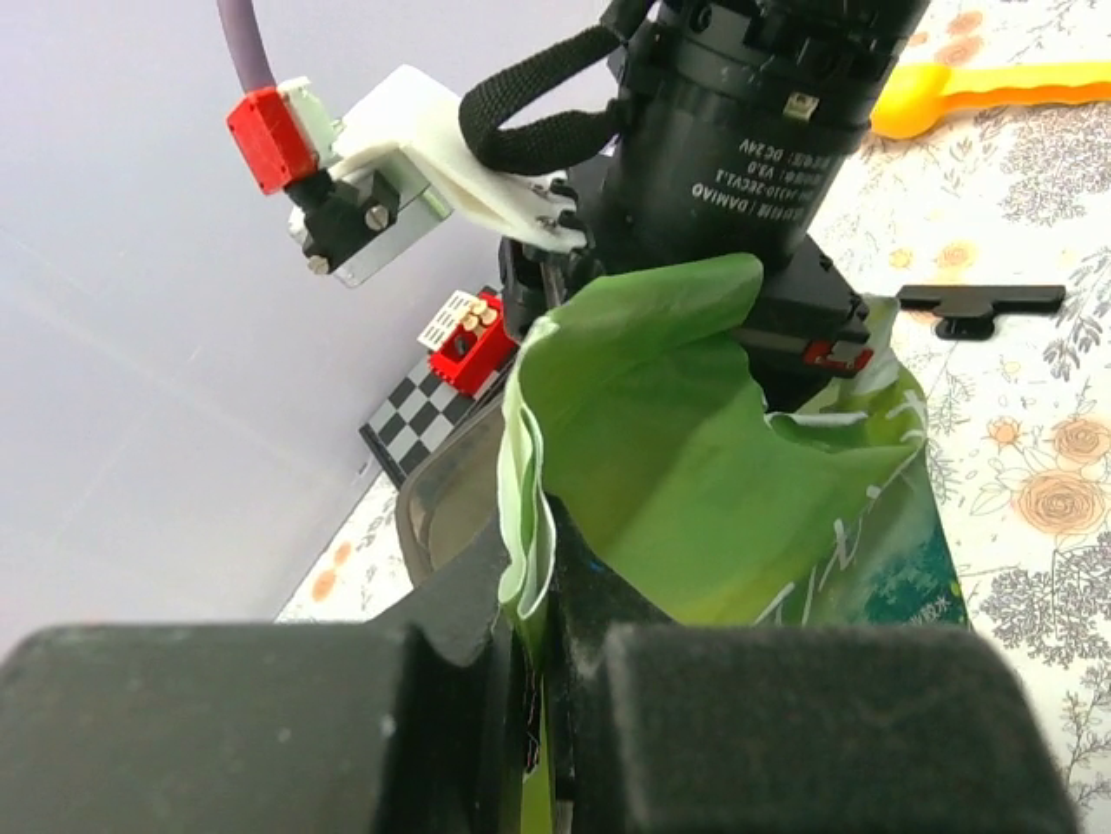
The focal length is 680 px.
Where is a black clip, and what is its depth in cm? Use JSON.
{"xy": [966, 311], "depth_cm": 45.8}
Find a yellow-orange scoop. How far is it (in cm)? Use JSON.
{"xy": [920, 94], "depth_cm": 54.5}
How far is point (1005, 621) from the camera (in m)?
0.370
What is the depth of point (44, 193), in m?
0.576
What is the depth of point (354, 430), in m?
0.808
